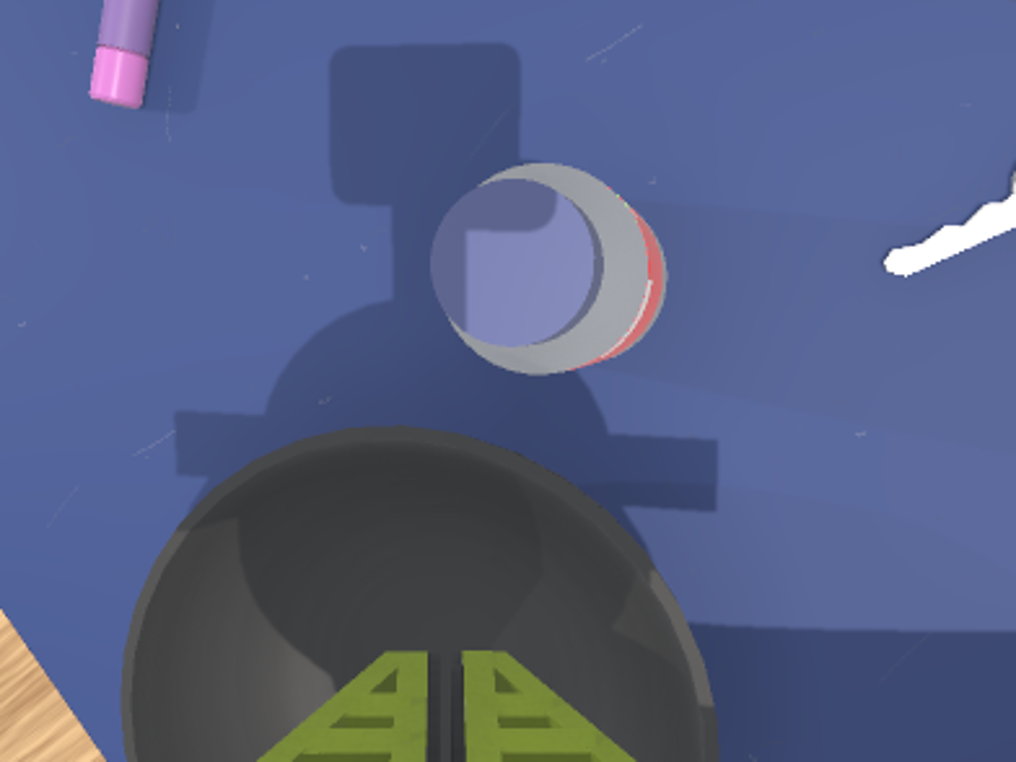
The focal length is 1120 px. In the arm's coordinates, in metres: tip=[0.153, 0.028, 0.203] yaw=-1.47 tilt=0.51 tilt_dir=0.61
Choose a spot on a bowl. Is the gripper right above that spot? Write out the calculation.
Bowl: at (397, 576)
Going straight down, the gripper lands at: (592, 506)
Gap right in the image ~ -0.058 m
Gap up in the image ~ -0.029 m
Image right, in the arm's axes = (cos(yaw), sin(yaw)) = (cos(-1.47), sin(-1.47)) = (0.101, -0.995)
Image up, in the arm's axes = (-sin(yaw), cos(yaw)) = (0.995, 0.101)
Move = gap right * image right + gap up * image up = -0.058 * (0.101, -0.995) + (-0.029) * (0.995, 0.101) = (-0.035, 0.055) m
New position = tip + move = (0.153, 0.028) + (-0.035, 0.055) = (0.118, 0.083) m
Distance to move = sqrt((-0.035)**2 + 0.055**2) = 0.065 m
Lined up (within 0.02 m)? 0.065 >= 0.02, so no
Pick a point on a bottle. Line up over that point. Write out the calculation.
Bottle: at (548, 270)
Going straight down, the gripper lands at: (592, 506)
Gap right in the image ~ -0.003 m
Gap up in the image ~ 0.049 m
Image right, in the arm's axes = (cos(yaw), sin(yaw)) = (cos(-1.47), sin(-1.47)) = (0.101, -0.995)
Image up, in the arm's axes = (-sin(yaw), cos(yaw)) = (0.995, 0.101)
Move = gap right * image right + gap up * image up = -0.003 * (0.101, -0.995) + 0.049 * (0.995, 0.101) = (0.048, 0.008) m
New position = tip + move = (0.153, 0.028) + (0.048, 0.008) = (0.201, 0.036) m
Distance to move = sqrt(0.048**2 + 0.008**2) = 0.049 m
Lined up to begin with (within 0.02 m)? 0.049 >= 0.02, so no
